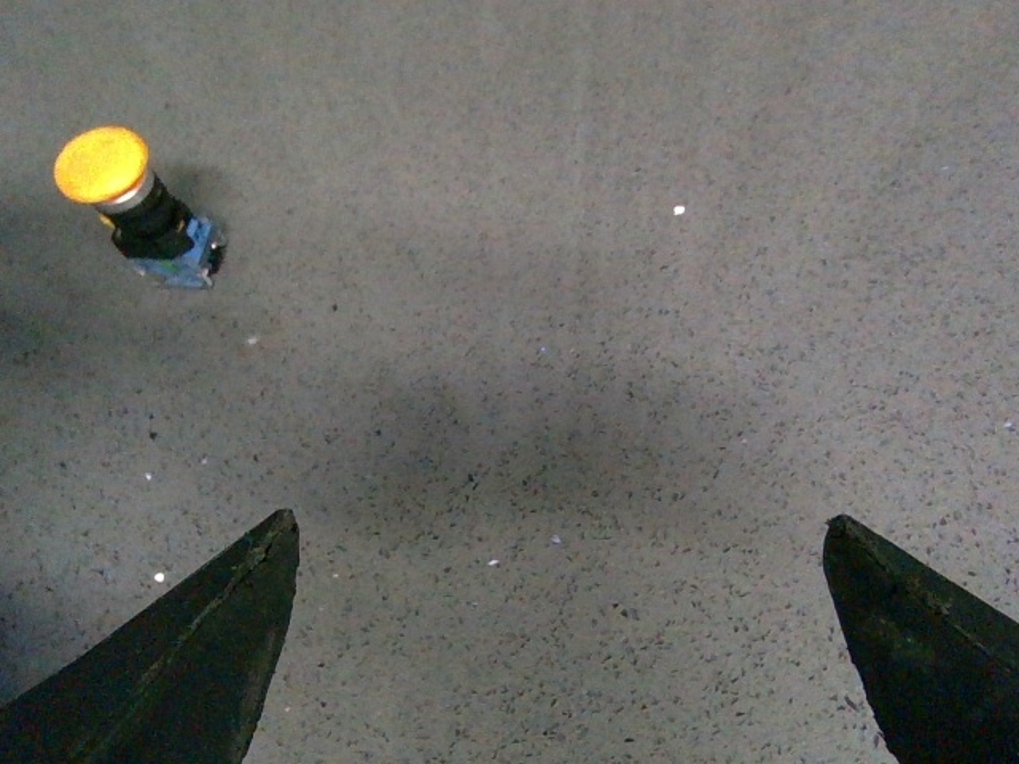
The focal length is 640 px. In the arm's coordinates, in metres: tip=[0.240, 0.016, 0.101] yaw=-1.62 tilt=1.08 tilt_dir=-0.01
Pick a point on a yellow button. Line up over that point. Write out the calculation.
Yellow button: at (101, 166)
Where the gripper would land: (552, 676)
Error right in the picture ≈ -0.178 m
Error up in the picture ≈ 0.173 m
Picture right, in the arm's axes = (cos(yaw), sin(yaw)) = (cos(-1.62), sin(-1.62)) = (-0.049, -0.999)
Picture up, in the arm's axes = (-sin(yaw), cos(yaw)) = (0.999, -0.049)
Move = error right × picture right + error up × picture up = -0.178 × (-0.049, -0.999) + 0.173 × (0.999, -0.049) = (0.182, 0.169) m
New position = tip + move = (0.240, 0.016) + (0.182, 0.169) = (0.422, 0.185) m
Distance to move = √(0.182² + 0.169²) = 0.248 m
Lined up to begin with (within 0.02 m)? 0.248 ≥ 0.02, so no
